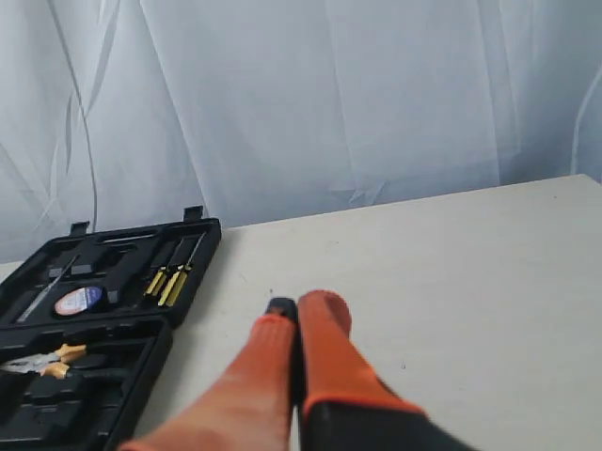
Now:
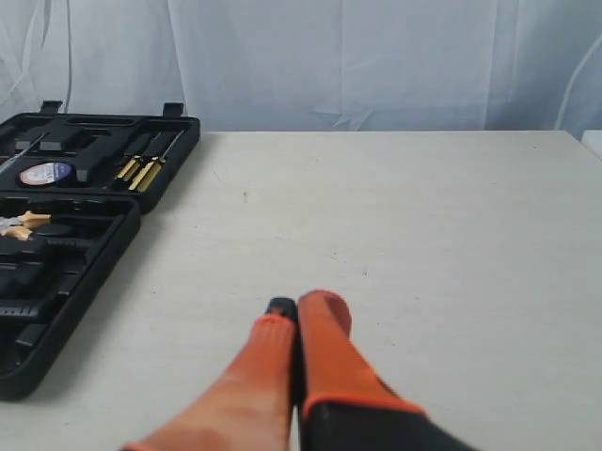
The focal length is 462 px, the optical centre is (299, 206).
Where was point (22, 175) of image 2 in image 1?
[56, 305]
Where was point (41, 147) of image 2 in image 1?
[73, 272]
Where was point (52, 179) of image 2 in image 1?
[85, 306]
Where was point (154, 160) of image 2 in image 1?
[180, 269]
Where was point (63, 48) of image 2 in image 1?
[86, 172]
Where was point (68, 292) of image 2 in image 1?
[107, 432]
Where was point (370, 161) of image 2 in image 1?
[390, 236]
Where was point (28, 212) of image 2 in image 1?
[64, 345]
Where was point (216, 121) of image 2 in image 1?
[236, 219]
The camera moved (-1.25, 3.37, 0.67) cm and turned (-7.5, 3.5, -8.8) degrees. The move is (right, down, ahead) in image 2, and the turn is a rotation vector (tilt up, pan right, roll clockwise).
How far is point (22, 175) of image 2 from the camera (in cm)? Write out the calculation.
Match in image 1: (56, 305)
Lens distortion: small
Without the rotation = (56, 305) rotated by (7.5, -3.5, 8.8) degrees = (15, 205)
Shift in y = 205 - 175 = 30 px
Pixels from centre = 205 - 206 = -1 px
Depth = (focal length * move down - pixels from centre * move ahead) / shift = (462 * 3.37 - (-1) * 0.67) / 30 = (1556.94 - (-0.67)) / 30 = 1557.61 / 30 = 51.9 cm
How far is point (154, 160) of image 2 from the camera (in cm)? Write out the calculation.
Match in image 1: (180, 269)
Lens distortion: small
Without the rotation = (180, 269) rotated by (7.5, -3.5, 8.8) degrees = (147, 188)
Shift in y = 188 - 160 = 28 px
Pixels from centre = 188 - 206 = -18 px
Depth = (focal length * move down - pixels from centre * move ahead) / shift = (462 * 3.37 - (-18) * 0.67) / 28 = (1556.94 - (-12.06)) / 28 = 1569 / 28 = 56.0 cm
